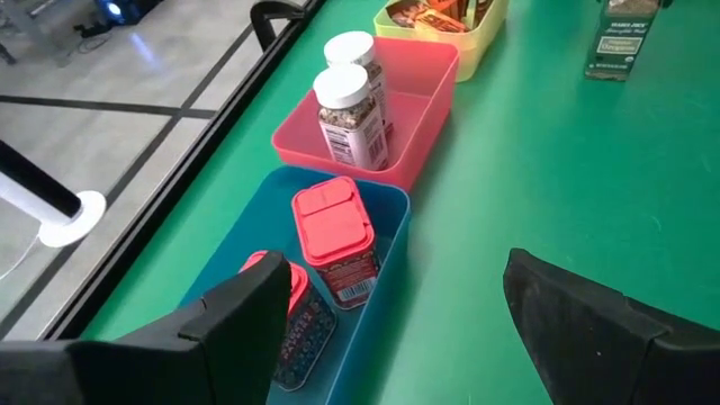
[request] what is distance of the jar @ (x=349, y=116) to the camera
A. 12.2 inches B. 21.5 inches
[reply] A
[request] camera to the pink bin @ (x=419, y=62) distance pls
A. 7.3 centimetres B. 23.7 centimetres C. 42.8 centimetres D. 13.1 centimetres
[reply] C
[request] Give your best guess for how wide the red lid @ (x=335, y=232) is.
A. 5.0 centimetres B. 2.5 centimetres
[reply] A
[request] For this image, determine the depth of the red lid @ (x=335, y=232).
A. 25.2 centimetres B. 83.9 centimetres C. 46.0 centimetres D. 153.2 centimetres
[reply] A
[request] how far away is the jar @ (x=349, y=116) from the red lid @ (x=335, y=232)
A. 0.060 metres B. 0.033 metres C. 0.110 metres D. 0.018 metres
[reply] C
